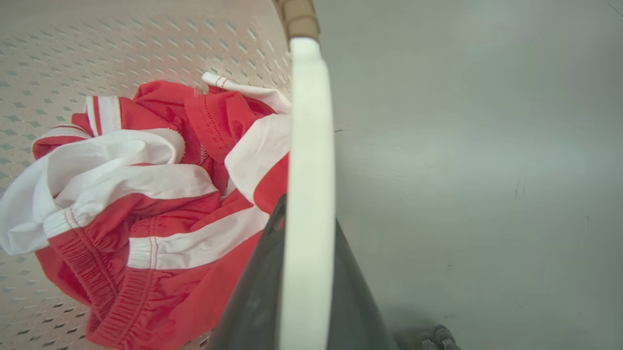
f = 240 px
* **camera range to the surface at [497, 42]:** 28.0 centimetres.
* **depth at the surface at [564, 13]:** 24.9 centimetres.
* **camera range to the surface at [556, 13]:** 25.3 centimetres.
* **the surface at [514, 15] camera distance:** 27.0 centimetres.
